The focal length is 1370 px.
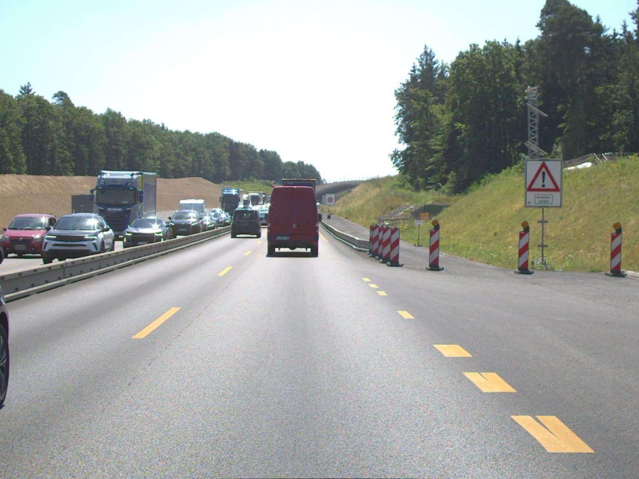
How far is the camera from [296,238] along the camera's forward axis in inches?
2000

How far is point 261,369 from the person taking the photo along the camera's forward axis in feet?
44.9

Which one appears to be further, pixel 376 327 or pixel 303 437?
pixel 376 327

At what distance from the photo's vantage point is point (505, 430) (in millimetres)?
10065

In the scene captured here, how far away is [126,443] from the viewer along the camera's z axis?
364 inches

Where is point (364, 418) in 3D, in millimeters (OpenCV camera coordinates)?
(344, 1365, 10527)

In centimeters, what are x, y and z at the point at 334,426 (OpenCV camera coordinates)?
(11, 135, 991)

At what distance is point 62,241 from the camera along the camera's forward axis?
136 ft

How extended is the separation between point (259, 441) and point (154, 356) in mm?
5837

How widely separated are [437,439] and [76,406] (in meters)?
3.11

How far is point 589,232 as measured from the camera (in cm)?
5287

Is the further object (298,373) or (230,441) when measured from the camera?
(298,373)

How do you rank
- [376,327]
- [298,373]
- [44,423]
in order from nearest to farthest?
[44,423], [298,373], [376,327]

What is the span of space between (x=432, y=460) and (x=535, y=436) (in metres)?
1.24

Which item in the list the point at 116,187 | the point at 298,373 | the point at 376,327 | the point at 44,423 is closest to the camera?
the point at 44,423

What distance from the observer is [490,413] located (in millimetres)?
10822

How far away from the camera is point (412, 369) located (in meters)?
13.9

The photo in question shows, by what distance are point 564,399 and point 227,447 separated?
3767 millimetres

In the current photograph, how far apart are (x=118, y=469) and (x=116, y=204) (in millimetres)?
69495

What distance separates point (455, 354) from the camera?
604 inches

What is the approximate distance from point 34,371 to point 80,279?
16.6m

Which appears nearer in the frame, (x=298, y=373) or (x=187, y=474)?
(x=187, y=474)

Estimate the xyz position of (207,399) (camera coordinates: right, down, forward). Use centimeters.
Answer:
(-95, 135, 1158)
